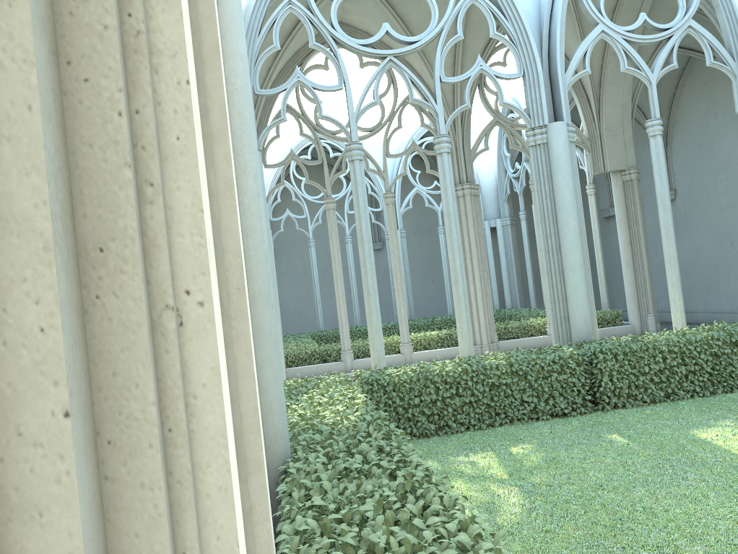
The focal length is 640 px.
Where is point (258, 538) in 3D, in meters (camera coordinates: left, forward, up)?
(0.14, 0.83, -0.34)

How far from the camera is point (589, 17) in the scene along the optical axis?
9.62m

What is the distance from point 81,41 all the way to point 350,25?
1435 centimetres

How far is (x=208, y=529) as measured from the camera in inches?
16.8

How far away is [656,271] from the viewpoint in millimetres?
20959

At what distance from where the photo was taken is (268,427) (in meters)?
4.10

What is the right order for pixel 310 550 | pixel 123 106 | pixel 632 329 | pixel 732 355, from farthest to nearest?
pixel 632 329
pixel 732 355
pixel 310 550
pixel 123 106

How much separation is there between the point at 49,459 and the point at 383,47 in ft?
47.4

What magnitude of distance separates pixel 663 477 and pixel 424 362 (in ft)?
11.9

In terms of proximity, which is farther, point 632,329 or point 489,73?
point 632,329

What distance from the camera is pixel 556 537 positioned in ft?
14.6

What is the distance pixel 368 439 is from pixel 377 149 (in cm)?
2011

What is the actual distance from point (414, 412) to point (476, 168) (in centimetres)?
1678

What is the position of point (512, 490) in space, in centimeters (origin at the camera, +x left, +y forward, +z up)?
(-124, 553, -185)

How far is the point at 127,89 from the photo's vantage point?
16.5 inches

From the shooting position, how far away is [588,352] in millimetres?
8456

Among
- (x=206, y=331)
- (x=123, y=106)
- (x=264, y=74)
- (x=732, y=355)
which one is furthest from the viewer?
(x=264, y=74)

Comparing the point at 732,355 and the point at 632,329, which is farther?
the point at 632,329

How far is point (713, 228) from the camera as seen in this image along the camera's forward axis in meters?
18.0

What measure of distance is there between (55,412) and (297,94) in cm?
1390

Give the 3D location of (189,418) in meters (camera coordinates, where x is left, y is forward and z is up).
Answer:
(0.12, 0.43, -0.09)

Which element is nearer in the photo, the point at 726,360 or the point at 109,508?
the point at 109,508

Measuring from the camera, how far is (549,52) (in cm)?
957
